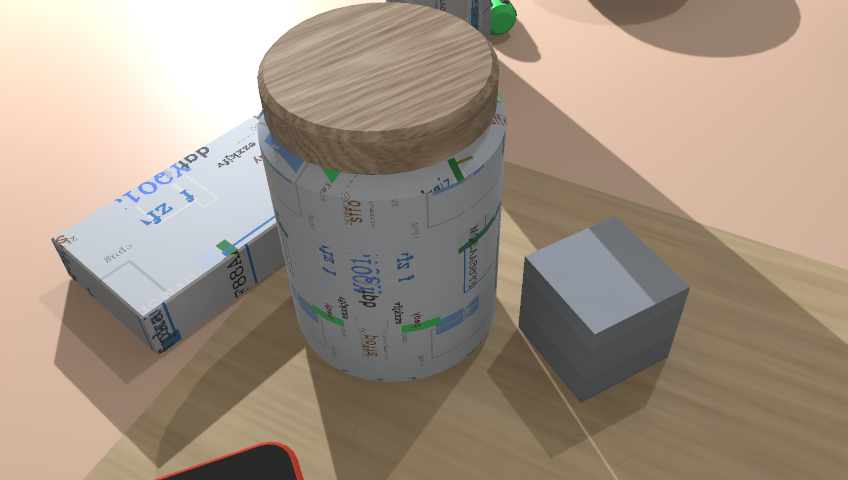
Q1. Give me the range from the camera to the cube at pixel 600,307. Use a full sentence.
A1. In this image, the depth of the cube at pixel 600,307 is roughly 26.1 centimetres.

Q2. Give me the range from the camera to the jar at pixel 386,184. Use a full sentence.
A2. In this image, the depth of the jar at pixel 386,184 is roughly 22.1 centimetres.

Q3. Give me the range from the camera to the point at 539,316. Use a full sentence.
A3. In this image, the depth of the point at 539,316 is roughly 28.5 centimetres.

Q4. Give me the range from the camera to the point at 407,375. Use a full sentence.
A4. In this image, the depth of the point at 407,375 is roughly 28.0 centimetres.

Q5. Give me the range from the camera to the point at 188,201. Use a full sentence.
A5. In this image, the depth of the point at 188,201 is roughly 32.6 centimetres.

